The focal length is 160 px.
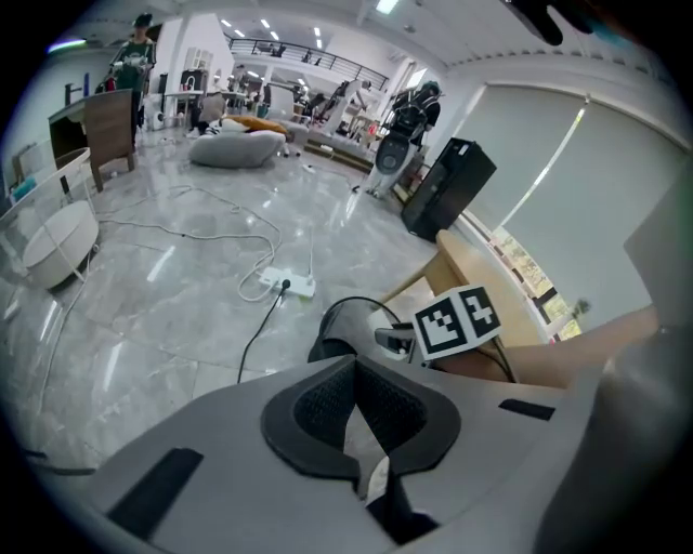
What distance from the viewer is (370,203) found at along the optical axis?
174.9cm

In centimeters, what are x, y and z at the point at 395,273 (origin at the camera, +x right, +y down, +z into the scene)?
(28.9, -1.7, 103.5)

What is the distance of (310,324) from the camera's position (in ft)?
1.94

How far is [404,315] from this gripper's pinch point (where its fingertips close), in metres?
0.78

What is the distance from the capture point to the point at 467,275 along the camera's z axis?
34.9 cm

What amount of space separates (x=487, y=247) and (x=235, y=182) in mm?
2284

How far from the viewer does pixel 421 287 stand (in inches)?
41.56

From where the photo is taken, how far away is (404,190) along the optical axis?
92.93 inches

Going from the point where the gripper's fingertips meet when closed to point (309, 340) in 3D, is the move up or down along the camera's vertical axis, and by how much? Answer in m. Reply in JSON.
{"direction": "down", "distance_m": 0.176}

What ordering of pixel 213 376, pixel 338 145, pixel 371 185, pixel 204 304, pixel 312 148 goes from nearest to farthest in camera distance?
pixel 213 376
pixel 204 304
pixel 371 185
pixel 312 148
pixel 338 145

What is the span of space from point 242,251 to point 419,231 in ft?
5.20

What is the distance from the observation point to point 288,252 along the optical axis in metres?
0.78

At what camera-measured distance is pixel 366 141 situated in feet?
12.46

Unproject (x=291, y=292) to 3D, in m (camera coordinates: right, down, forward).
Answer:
(-0.235, 0.067, 0.626)

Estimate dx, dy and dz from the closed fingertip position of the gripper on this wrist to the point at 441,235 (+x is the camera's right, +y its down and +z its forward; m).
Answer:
(0.277, -0.182, 0.362)

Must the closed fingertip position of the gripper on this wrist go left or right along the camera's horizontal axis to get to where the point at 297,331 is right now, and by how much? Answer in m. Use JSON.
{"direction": "left", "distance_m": 0.199}

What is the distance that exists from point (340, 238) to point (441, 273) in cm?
71.5

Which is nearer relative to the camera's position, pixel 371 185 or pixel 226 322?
pixel 226 322

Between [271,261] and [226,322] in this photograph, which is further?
[271,261]

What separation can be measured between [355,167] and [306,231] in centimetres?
265.5

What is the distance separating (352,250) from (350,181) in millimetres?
1547

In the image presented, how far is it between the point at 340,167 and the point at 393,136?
1.33 m

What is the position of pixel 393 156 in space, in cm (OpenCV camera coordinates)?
(45.3, -127.5, 148.6)

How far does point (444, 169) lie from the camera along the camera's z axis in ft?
4.16

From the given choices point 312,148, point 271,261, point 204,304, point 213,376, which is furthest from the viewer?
point 312,148

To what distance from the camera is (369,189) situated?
1.95 m

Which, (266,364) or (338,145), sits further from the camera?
(338,145)
